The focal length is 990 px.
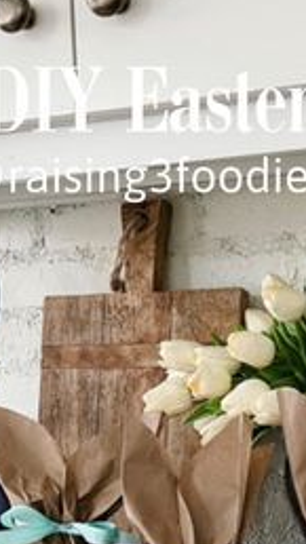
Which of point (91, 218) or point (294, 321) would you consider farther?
point (91, 218)

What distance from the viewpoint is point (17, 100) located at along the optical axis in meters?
0.90

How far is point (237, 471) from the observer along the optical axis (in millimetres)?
767

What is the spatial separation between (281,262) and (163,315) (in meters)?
0.15

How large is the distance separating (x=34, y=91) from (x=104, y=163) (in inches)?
3.4

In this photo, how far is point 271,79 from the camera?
813 millimetres

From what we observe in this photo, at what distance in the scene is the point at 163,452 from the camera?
0.79 meters

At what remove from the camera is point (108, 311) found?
1.20m

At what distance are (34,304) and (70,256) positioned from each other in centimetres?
8

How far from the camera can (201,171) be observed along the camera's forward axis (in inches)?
44.7

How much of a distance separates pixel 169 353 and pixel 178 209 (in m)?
0.24

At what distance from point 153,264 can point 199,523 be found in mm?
461

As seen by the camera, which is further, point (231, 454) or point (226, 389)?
point (226, 389)

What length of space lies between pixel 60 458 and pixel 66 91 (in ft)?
1.06

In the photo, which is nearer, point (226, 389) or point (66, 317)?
point (226, 389)

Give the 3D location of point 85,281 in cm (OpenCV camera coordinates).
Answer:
(-9, 1, 126)

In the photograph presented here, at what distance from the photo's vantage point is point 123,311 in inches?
46.7

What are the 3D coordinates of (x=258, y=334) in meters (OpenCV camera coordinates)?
(0.11, 0.06, 0.99)

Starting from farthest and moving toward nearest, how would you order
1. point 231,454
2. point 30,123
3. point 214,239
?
point 214,239, point 30,123, point 231,454

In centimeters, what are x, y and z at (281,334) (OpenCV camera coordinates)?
(13, 6, 100)

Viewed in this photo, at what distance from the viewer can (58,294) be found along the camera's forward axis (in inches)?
49.9

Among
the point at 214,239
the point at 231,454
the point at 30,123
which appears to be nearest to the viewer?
the point at 231,454

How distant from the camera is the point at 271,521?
1124mm
